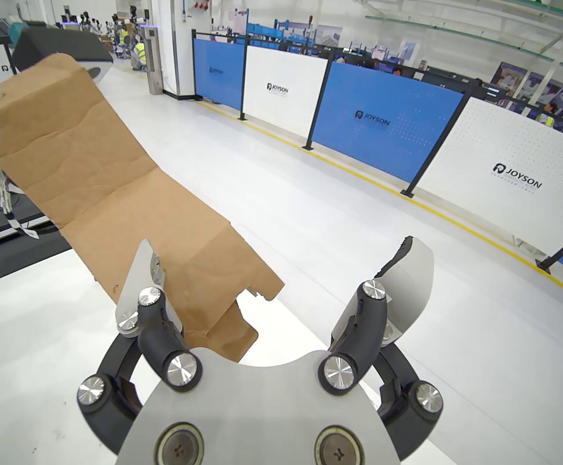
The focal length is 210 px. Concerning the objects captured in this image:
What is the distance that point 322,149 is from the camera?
9.785 ft

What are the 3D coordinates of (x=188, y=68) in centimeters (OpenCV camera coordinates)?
(-131.2, -271.5, 357.3)

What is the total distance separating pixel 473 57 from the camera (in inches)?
112.29

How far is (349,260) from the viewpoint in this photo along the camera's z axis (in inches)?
58.62

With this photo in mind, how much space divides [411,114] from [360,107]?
0.560m

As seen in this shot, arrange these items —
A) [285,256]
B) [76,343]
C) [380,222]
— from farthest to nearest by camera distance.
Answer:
[380,222] > [285,256] > [76,343]

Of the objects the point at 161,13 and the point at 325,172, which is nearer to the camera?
the point at 325,172

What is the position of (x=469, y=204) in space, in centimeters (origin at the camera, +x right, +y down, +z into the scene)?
(213.1, -23.9, 205.5)

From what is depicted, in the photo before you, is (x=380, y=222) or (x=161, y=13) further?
(x=161, y=13)

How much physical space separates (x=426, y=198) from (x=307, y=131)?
174.3 centimetres

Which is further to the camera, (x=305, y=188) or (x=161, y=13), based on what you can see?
(x=161, y=13)

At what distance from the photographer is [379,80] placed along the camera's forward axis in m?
2.152

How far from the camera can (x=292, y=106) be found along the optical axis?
2.923m

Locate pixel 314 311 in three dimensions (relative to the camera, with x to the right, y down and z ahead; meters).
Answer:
(0.265, 0.472, 1.178)

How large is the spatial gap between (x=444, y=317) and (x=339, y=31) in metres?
5.278

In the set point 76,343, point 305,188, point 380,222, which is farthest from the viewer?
point 305,188

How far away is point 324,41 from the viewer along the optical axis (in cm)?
423.7

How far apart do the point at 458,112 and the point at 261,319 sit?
262.2 centimetres

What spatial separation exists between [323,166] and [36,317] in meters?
2.621

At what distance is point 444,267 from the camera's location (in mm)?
1574

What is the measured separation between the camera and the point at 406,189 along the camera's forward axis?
2.442 m

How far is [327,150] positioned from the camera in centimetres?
299.1

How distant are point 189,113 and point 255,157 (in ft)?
5.552
